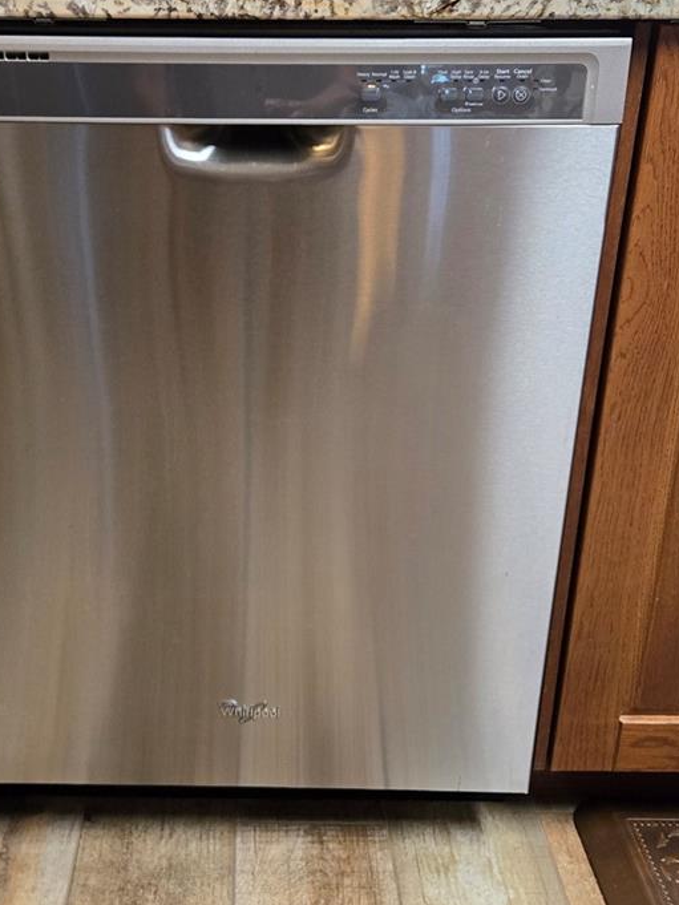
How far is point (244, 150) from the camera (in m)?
0.884
